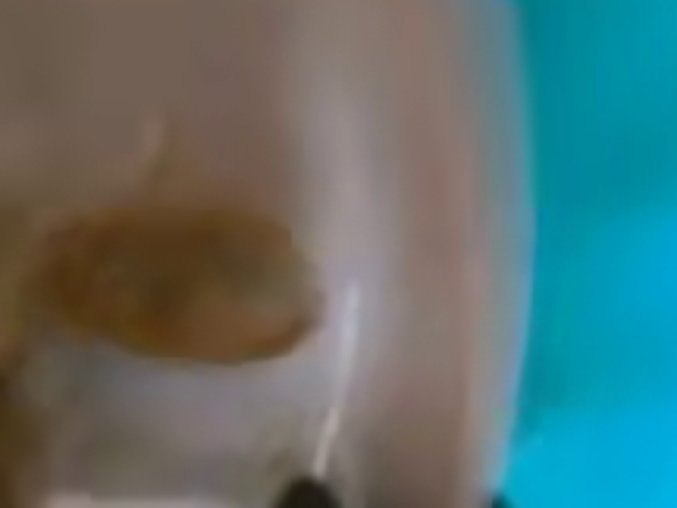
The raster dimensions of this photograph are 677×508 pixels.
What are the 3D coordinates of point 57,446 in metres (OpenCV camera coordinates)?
(-0.026, 0.017, 0.097)

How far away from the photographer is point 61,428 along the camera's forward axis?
96 millimetres

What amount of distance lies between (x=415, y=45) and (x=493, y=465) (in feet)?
0.141

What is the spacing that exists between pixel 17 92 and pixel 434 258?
0.129 feet

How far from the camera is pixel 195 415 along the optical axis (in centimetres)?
9.6

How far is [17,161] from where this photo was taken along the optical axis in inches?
3.57

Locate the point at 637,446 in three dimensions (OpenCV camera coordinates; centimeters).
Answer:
(3.1, 2.0, 10.5)

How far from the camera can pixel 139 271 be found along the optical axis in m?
0.091

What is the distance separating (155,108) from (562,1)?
0.036 meters

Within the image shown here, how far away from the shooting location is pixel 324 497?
0.091 metres

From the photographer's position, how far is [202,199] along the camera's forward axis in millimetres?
90

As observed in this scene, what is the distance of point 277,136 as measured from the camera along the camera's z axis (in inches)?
3.48

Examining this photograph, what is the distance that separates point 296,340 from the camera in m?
0.093

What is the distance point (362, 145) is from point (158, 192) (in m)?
0.018

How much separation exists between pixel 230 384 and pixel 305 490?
12mm

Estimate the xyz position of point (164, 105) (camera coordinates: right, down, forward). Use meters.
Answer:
(-0.015, -0.013, 0.088)

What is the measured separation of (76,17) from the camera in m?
0.087
